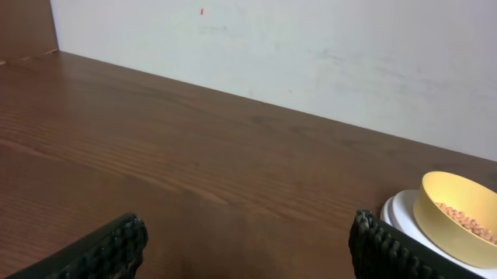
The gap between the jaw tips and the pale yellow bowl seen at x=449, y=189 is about 35.9 cm.
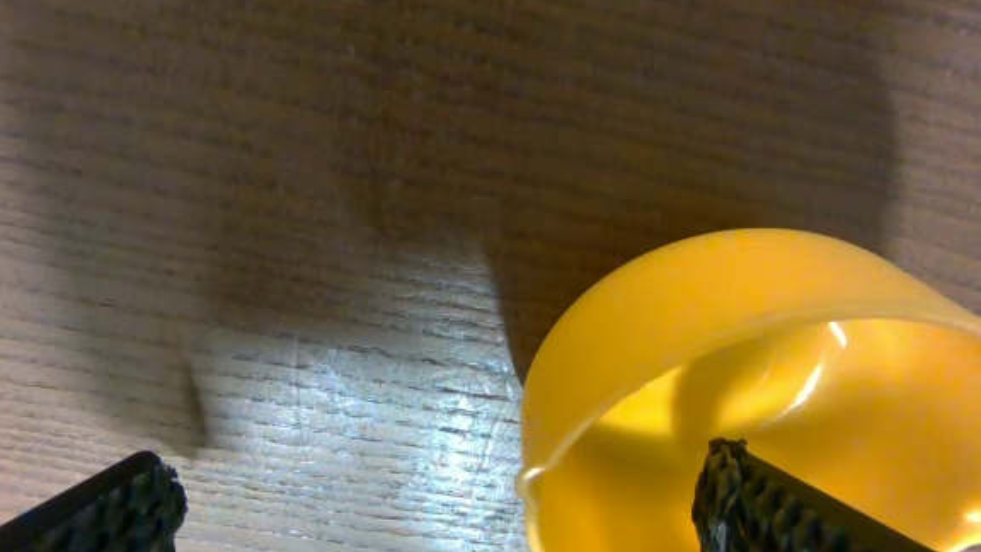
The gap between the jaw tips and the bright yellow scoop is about 7.0 cm.
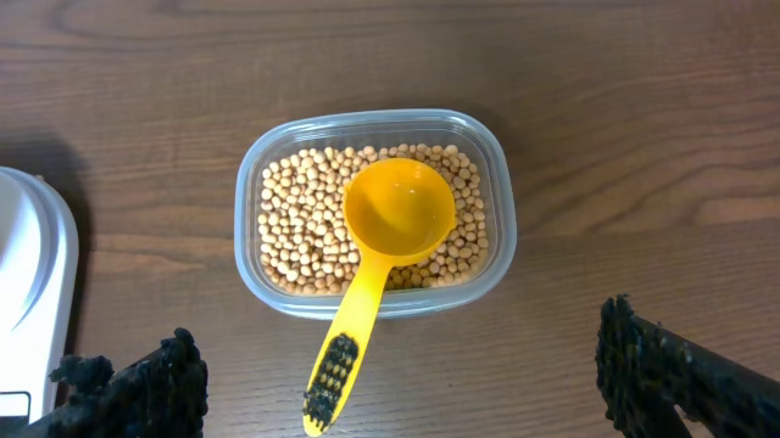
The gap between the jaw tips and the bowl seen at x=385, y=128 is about 17.6 cm.
